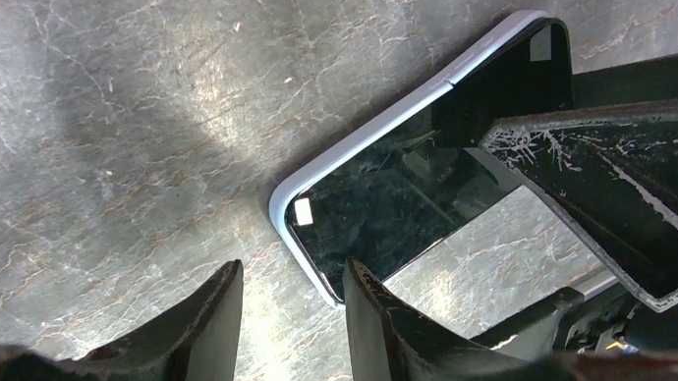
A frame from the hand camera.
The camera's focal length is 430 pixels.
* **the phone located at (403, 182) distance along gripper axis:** 4.8 centimetres
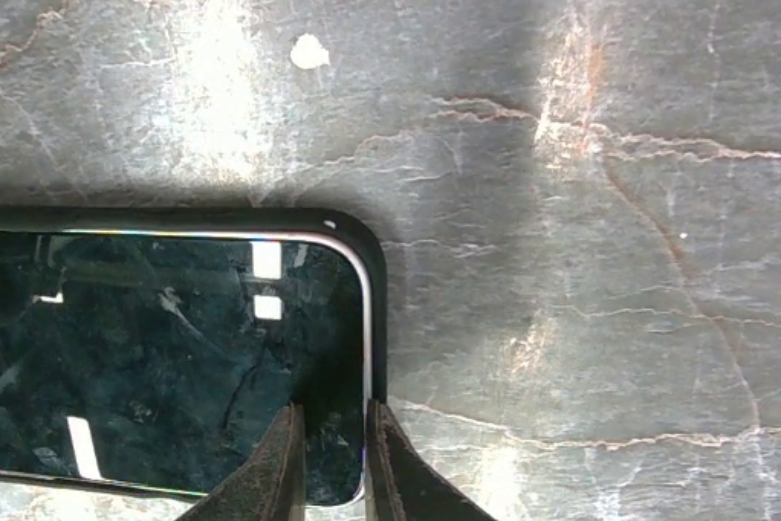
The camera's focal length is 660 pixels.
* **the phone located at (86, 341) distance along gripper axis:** 1.7 centimetres
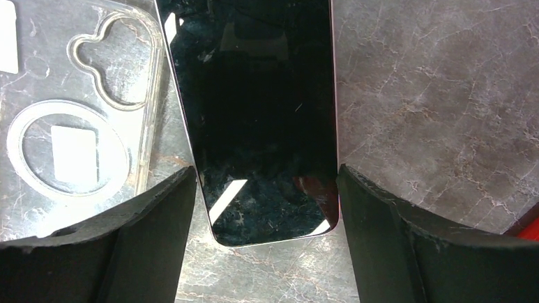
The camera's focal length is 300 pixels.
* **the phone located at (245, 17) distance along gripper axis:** 3.9 centimetres
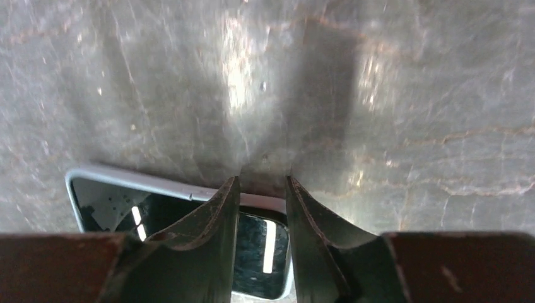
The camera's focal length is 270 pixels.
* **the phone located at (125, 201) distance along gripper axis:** 0.6 centimetres
